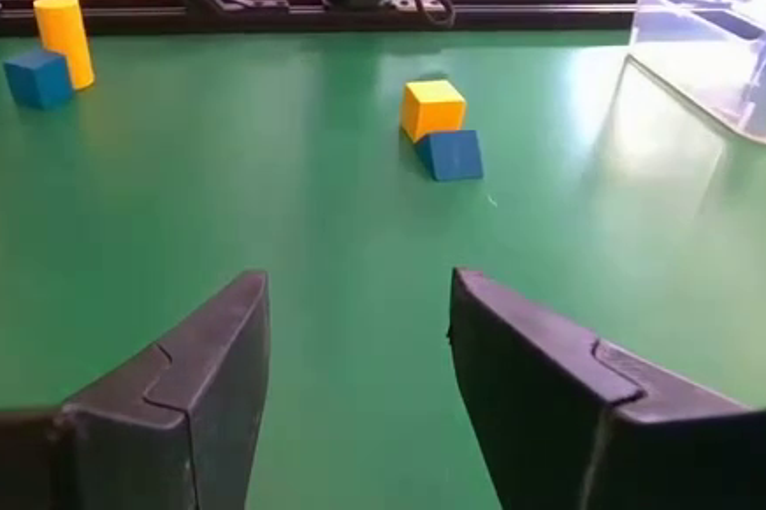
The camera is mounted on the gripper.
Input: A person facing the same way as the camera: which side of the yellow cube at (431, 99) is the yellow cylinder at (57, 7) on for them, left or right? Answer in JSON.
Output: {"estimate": "left"}
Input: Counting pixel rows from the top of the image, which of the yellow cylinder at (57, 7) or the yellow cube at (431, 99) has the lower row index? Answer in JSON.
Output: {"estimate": "the yellow cylinder"}
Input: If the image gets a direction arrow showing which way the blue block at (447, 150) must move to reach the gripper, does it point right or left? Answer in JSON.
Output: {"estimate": "left"}
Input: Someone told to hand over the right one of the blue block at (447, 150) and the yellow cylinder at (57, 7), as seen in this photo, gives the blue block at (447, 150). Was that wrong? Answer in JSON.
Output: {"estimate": "no"}
